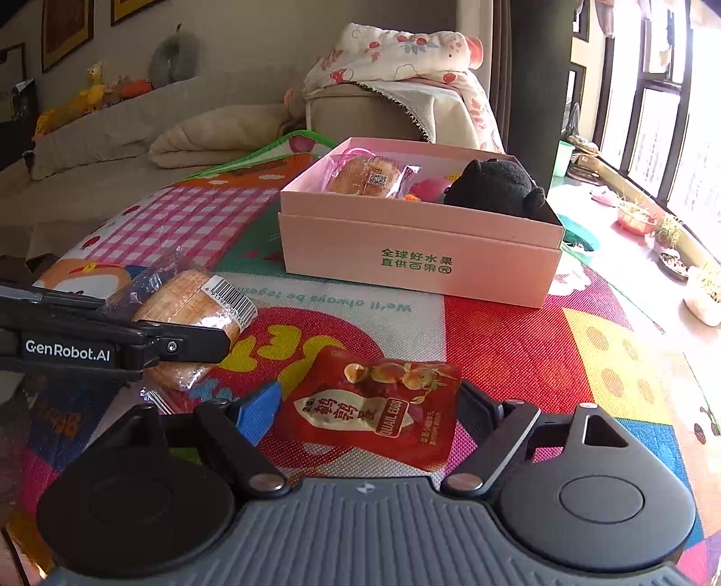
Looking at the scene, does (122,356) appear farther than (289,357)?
No

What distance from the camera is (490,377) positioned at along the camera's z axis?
181 mm

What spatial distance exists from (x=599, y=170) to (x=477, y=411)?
3.51 metres

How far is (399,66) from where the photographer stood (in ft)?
1.51

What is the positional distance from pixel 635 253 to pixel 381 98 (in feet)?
6.07

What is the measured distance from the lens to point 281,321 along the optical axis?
0.22m

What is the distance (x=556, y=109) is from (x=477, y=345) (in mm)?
1014

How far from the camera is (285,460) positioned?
0.14 meters

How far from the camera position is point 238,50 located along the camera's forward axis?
1045mm

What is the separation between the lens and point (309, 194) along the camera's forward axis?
215 millimetres

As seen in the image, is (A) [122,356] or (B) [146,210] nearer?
(A) [122,356]

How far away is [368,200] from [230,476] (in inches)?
7.25

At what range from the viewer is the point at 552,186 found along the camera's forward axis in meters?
2.17

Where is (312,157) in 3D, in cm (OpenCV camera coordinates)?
(-8.4, -23.2, 49.2)

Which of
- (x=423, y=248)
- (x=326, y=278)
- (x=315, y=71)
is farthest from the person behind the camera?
(x=315, y=71)

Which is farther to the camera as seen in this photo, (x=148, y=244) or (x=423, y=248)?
(x=148, y=244)

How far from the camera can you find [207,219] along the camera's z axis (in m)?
0.35

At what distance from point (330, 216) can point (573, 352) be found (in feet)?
0.63

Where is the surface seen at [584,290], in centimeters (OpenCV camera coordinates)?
(19.6, -1.3, 25.5)

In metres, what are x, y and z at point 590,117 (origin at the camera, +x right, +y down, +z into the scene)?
(2.378, -1.972, 2.543)

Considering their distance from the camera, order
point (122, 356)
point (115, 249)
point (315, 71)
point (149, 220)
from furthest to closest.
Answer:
point (315, 71) > point (149, 220) > point (115, 249) > point (122, 356)

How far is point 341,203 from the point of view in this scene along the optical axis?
21.5cm

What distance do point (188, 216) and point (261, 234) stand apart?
130 mm
